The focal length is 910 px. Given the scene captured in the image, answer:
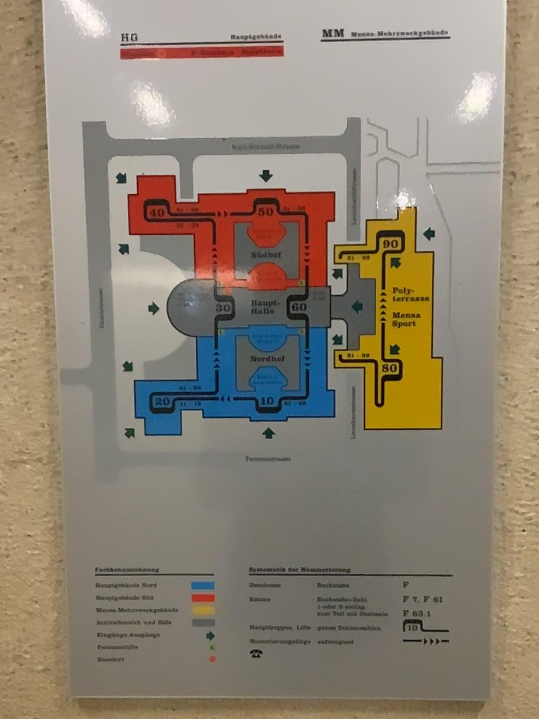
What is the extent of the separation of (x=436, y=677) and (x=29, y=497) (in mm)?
442

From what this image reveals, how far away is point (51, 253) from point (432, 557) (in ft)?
1.54

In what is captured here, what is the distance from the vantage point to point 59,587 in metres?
0.91

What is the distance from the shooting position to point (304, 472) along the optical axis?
34.6 inches

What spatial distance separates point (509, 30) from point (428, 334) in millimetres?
287

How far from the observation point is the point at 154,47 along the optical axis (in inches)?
34.2

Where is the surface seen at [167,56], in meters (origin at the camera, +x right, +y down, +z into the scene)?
(-0.09, -0.28, 0.87)

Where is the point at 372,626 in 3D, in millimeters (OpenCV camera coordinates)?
(102, 263, 883)

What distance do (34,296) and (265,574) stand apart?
0.35 metres

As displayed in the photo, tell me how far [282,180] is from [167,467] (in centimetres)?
30

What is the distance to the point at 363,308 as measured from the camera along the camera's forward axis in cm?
87

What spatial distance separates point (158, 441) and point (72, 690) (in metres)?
0.27

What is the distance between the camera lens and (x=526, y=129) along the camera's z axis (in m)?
0.86

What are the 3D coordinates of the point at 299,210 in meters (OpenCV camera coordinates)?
(0.03, -0.14, 0.87)

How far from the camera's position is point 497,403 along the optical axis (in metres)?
0.87

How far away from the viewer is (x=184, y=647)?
896 mm

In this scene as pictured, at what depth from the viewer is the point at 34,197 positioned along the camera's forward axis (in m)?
0.89

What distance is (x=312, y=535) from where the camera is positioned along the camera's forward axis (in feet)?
2.89
